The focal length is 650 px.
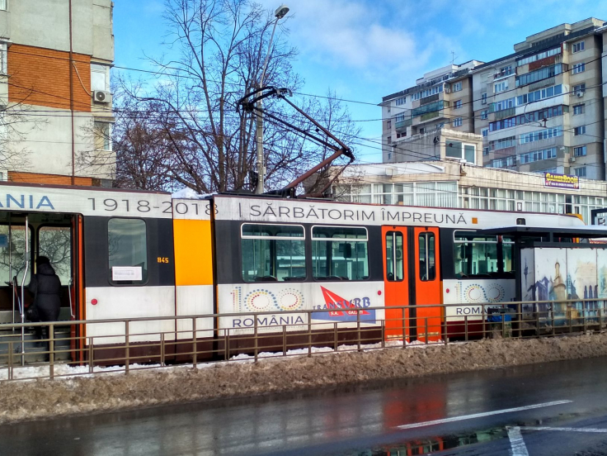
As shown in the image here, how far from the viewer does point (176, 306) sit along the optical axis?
11.7m

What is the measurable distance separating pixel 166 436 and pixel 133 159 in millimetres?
16558

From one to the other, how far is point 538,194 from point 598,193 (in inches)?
269

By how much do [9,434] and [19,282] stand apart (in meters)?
6.10

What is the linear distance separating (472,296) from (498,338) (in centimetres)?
205

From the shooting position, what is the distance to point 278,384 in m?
10.5

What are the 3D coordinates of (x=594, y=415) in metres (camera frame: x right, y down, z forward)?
(3.85, 2.49, 8.68)

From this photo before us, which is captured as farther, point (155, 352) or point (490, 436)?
point (155, 352)

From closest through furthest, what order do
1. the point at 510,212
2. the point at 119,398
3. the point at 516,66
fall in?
the point at 119,398
the point at 510,212
the point at 516,66

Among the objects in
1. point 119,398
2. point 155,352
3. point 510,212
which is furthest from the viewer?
point 510,212

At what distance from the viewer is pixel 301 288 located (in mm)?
13263

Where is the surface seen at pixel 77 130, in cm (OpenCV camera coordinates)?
(-970, -415, 2736)

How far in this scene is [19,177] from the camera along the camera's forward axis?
84.9ft

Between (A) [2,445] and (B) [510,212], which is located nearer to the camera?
(A) [2,445]

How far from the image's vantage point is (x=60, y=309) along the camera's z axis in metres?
12.1

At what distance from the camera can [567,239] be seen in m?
19.9

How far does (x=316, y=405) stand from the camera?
9417 millimetres

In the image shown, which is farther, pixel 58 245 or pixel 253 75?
pixel 253 75

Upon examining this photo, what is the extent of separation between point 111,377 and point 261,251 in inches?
170

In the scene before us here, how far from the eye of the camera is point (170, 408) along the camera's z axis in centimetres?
915

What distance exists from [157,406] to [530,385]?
20.6 feet

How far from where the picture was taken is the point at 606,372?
12433 mm

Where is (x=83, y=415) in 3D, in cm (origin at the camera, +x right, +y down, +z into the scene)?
(-297, 254, 864)
